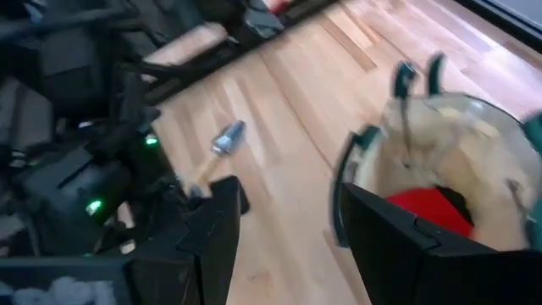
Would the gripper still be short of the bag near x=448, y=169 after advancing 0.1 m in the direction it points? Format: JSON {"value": true}
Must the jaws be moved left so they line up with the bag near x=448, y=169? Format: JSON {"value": false}
